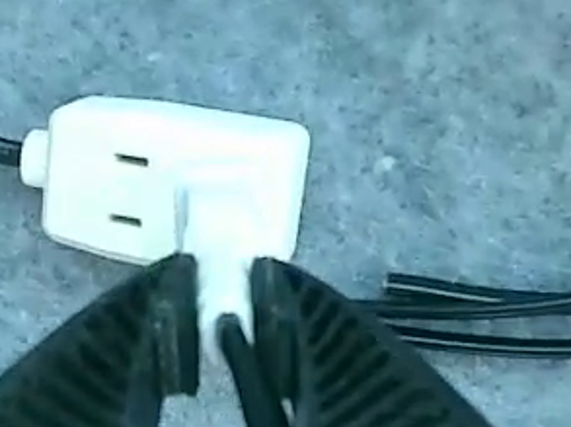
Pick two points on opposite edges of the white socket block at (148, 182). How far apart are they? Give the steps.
Physical span ≈ 5.8 cm
Endpoints: (20, 164), (301, 204)
Span in pixels = √((301 − 20)² + (204 − 164)²) = 284 px
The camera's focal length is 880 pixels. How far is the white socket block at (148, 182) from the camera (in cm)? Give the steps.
Depth = focal length × physical span / span in pixels = 880 × 5.8 / 284 = 18.0 cm
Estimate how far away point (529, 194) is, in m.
0.171
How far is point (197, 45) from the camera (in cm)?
17.9
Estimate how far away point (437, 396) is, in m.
0.097
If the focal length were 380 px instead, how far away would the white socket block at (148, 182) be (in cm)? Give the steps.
Depth = focal length × physical span / span in pixels = 380 × 5.8 / 284 = 7.8 cm
